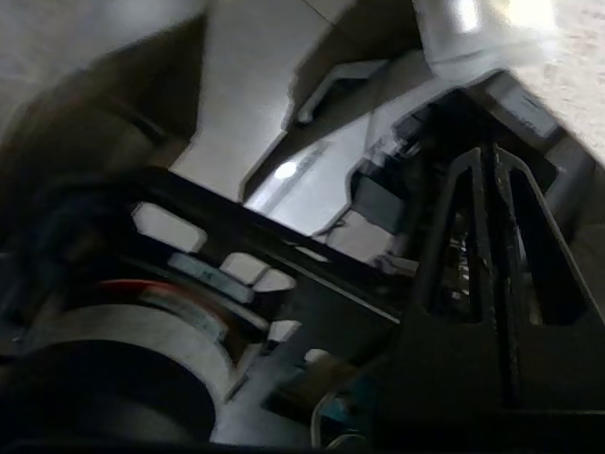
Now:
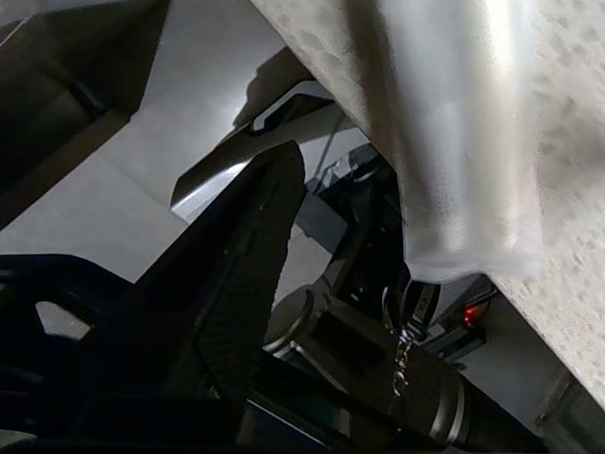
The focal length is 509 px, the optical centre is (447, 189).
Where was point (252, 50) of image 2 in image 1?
[286, 54]
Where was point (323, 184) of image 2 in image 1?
[373, 163]
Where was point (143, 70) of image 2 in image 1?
[193, 93]
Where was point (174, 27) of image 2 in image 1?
[213, 45]
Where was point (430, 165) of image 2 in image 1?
out of view
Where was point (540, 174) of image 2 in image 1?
out of view
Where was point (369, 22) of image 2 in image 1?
out of view
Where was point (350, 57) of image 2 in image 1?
out of view
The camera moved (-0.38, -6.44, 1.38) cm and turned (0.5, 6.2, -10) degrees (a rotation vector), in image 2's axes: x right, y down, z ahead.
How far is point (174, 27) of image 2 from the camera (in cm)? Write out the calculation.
Same point in image 1: (213, 45)
Lens distortion: small
Without the rotation = (213, 45) rotated by (-0.5, -6.2, 10) degrees = (174, -3)
Shift in y = -3 - 27 = -30 px
Pixels from centre = -3 - 189 = -192 px
Depth = (focal length · move down - pixels from centre · move ahead) / shift = (509 · (-6.44) - (-192) · 1.38) / (-30) = (-3277.96 - (-264.96)) / (-30) = -3013 / (-30) = 100.4 cm
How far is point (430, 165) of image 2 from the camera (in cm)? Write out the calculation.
Same point in image 1: out of view, so can't triangulate
Depth ≈ 12.7 cm
